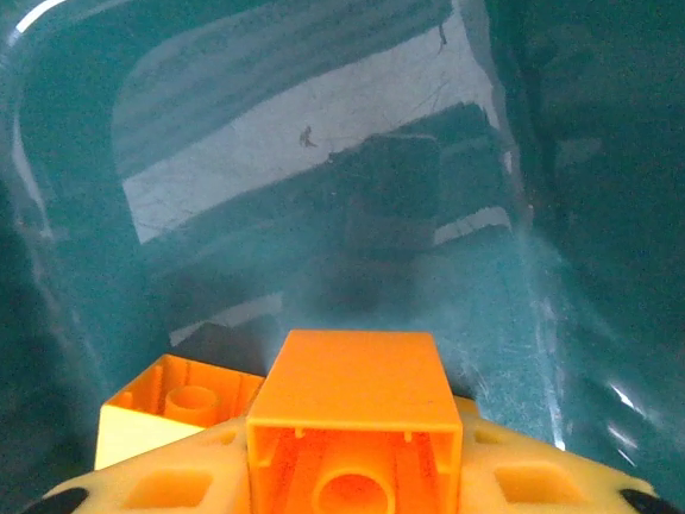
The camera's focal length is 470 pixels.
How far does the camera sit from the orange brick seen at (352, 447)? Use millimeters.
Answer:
77 millimeters
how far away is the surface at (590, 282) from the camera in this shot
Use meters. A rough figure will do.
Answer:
0.10 meters
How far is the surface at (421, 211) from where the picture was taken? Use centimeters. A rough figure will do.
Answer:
13 centimeters
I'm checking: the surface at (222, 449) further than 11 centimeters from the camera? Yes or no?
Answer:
No
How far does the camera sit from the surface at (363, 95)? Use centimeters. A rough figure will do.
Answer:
12 centimeters
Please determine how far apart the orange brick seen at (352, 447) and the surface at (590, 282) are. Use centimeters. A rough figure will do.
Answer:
7 centimeters
